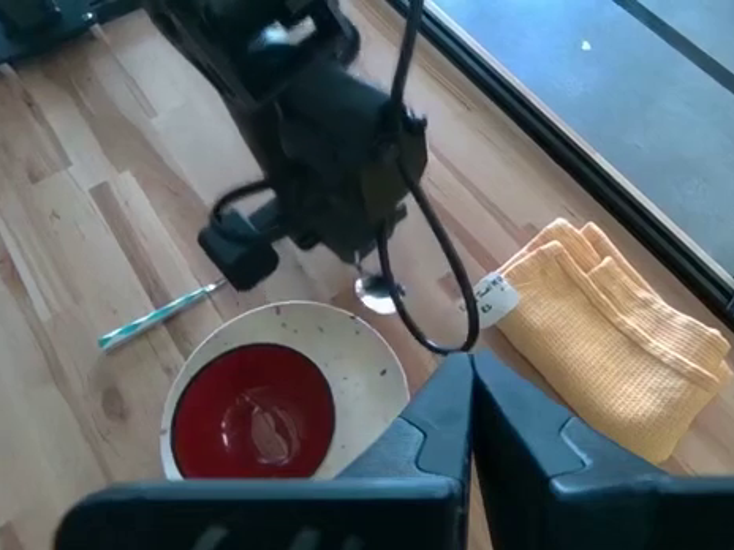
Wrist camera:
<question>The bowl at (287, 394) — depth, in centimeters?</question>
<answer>39.8 cm</answer>
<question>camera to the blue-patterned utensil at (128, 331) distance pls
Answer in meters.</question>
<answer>0.456 m</answer>
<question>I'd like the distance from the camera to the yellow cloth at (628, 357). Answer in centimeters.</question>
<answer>42.6 cm</answer>
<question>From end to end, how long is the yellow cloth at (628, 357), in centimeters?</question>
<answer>18.6 cm</answer>
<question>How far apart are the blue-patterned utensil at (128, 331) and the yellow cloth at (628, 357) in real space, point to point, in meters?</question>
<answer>0.434 m</answer>
